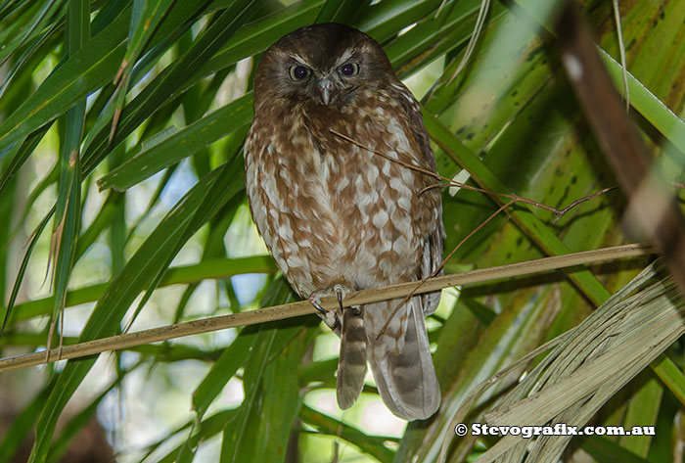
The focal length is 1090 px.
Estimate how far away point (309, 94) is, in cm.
110.4
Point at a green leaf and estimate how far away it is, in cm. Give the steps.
Position in the image: (180, 145)
Edge pixels: (100, 188), (251, 106)
Apparent size = √((251 - 100)² + (188 - 106)²) = 172 px
True size ≈ 14.2 cm
Distance from the camera = focal length · true size / apparent size = 1090 · 14.2 / 172 = 90.0 cm
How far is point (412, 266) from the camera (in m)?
1.138
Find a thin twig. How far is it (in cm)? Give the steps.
Position in the image: (473, 188)
Edge pixels: (332, 131), (616, 188)
Apparent size = √((616 - 332)² + (188 - 131)²) = 290 px
True size ≈ 20.4 cm
Distance from the camera = focal length · true size / apparent size = 1090 · 20.4 / 290 = 76.7 cm
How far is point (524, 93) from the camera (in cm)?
95.5
